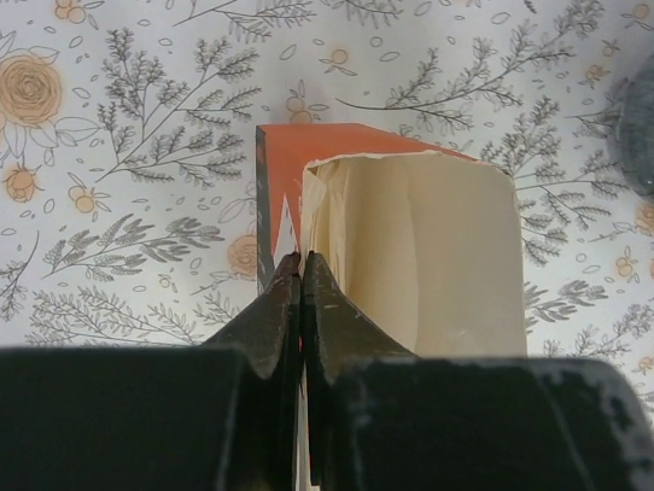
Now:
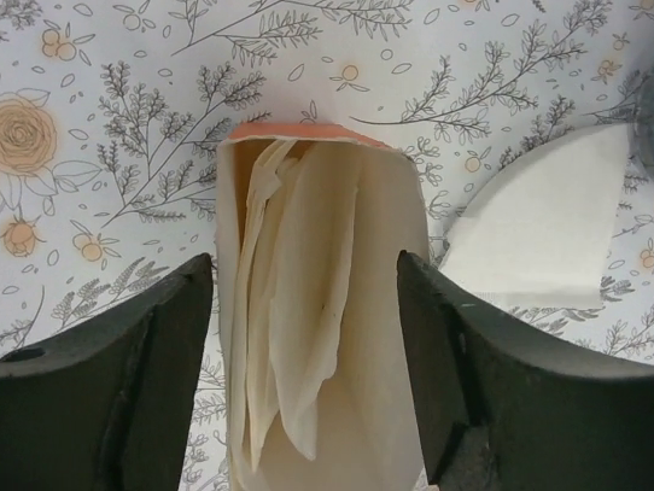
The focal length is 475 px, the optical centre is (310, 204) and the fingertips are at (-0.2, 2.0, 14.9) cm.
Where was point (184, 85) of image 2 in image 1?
[181, 55]
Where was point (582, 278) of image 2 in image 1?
[555, 279]
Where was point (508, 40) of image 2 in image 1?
[497, 37]
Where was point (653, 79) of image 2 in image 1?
[637, 86]
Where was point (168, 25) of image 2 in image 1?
out of view
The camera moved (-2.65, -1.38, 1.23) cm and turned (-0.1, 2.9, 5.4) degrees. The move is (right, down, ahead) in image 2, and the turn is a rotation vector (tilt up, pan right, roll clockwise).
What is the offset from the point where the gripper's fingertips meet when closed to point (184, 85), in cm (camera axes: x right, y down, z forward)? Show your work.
Same point in image 1: (181, 55)
Lens distortion: small
Corrected for the turn = (181, 55) rotated by (0.1, -2.9, -5.4) degrees = (141, 66)
Disparity in x = 141 - 184 = -43 px
Pixels from centre = 141 - 310 = -169 px
Depth = (focal length × move right - pixels from centre × move ahead) / disparity = (475 × (-2.65) - (-169) × 1.23) / (-43) = (-1258.75 - (-207.87)) / (-43) = -1050.88 / (-43) = 24.4 cm
Right of the camera = (x - centre x) × depth / focal length = (184 - 310) × 24.4 / 475 = -6.5 cm
Down from the camera = (y - centre y) × depth / focal length = (85 - 204) × 24.4 / 475 = -6.1 cm
From the fingertips = (right, down, depth) - fingertips = (-6.5, -6.1, 24.4) - (-0.2, 2.0, 14.9) = (-6.3, -8.1, 9.5) cm
Would closing now pinch that exact spot? no
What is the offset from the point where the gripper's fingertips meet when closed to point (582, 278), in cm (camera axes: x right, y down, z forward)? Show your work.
Same point in image 1: (555, 279)
Lens distortion: small
Corrected for the turn = (555, 279) rotated by (0.1, -2.9, -5.4) degrees = (531, 255)
Disparity in x = 531 - 582 = -51 px
Pixels from centre = 531 - 310 = 221 px
Depth = (focal length × move right - pixels from centre × move ahead) / disparity = (475 × (-2.65) - 221 × 1.23) / (-51) = (-1258.75 - 271.83) / (-51) = -1530.58 / (-51) = 30.0 cm
Right of the camera ≈ 17.4 cm
Down from the camera ≈ 4.7 cm
From the fingertips = (right, down, depth) - fingertips = (17.4, 4.7, 30.0) - (-0.2, 2.0, 14.9) = (17.6, 2.7, 15.1) cm
Would closing now pinch that exact spot? no
